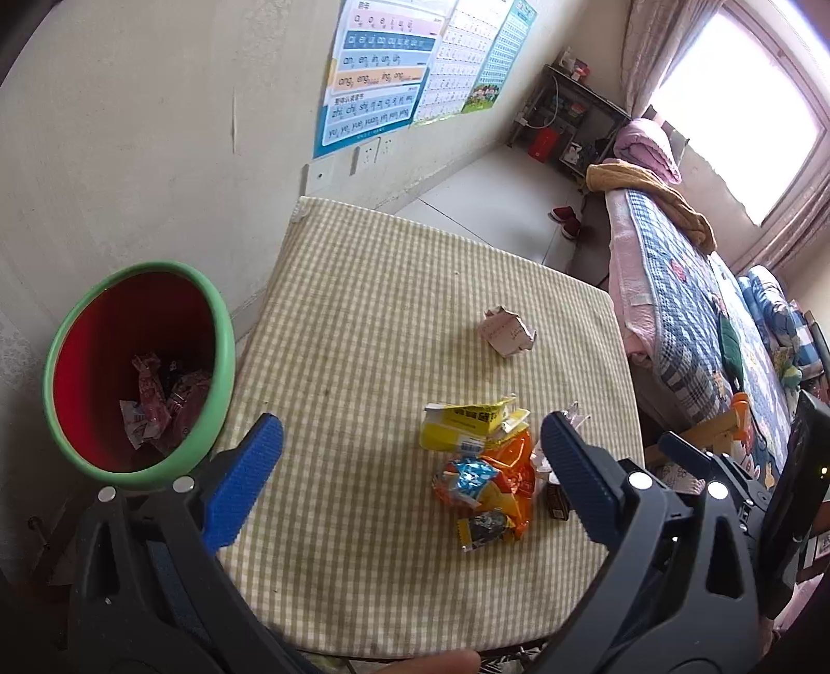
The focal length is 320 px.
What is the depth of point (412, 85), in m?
0.666
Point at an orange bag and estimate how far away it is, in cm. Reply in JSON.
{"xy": [498, 487], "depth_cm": 23.1}
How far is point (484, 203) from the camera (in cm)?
141.8
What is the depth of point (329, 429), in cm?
27.4
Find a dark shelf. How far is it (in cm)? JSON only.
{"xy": [565, 119], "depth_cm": 183.6}
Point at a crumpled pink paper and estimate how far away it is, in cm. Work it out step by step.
Location: (508, 331)
Edges: (485, 313), (525, 350)
Size in the image = √((525 − 485)² + (350 − 313)²) = 54 px
Real size ≈ 6.5 cm
Distance = focal length × real size ÷ size in the image = 320 × 6.5 ÷ 54 = 38.5 cm
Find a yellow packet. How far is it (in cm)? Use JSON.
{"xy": [466, 428], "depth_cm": 26.3}
